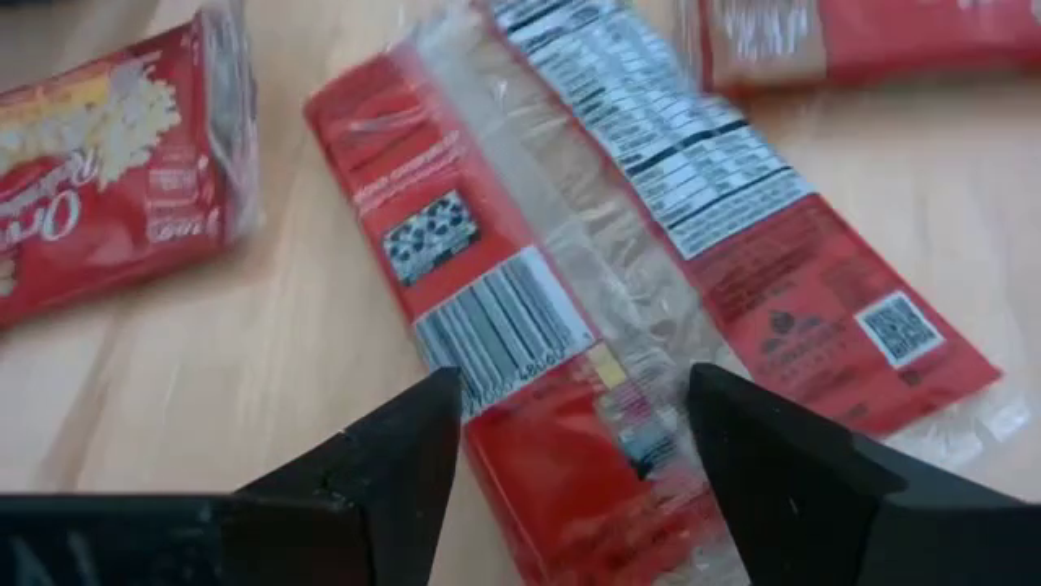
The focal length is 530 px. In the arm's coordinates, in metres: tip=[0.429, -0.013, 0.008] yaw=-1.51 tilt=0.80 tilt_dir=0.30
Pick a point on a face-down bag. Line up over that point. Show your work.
Face-down bag: pixel (633, 285)
Spot straight below the gripper: (575, 388)
Offset right in the image ≈ 0.013 m
Offset up in the image ≈ 0.022 m
Image right, in the arm's axes = (cos(yaw), sin(yaw)) = (cos(-1.51), sin(-1.51)) = (0.061, -0.998)
Image up, in the arm's axes = (-sin(yaw), cos(yaw)) = (0.998, 0.061)
Move = offset right × image right + offset up × image up = 0.013 × (0.061, -0.998) + 0.022 × (0.998, 0.061) = (0.023, -0.012) m
New position = tip + move = (0.429, -0.013) + (0.023, -0.012) = (0.452, -0.025) m
Length of the move = √(0.023² + (-0.012)²) = 0.026 m
Lined up before moving (within 0.02 m)? 0.026 ≥ 0.02, so no
